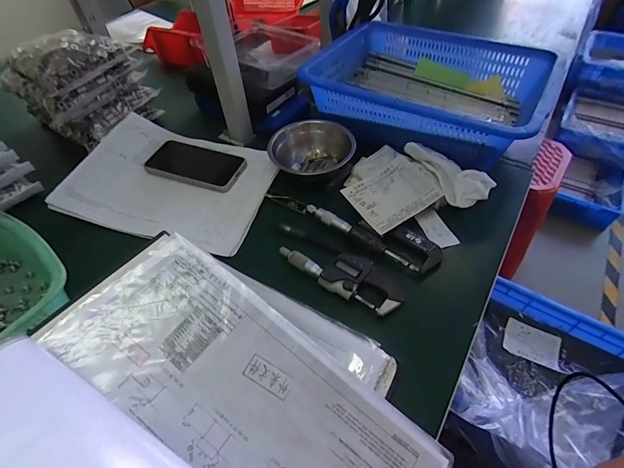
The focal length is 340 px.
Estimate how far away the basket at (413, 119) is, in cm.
57.8
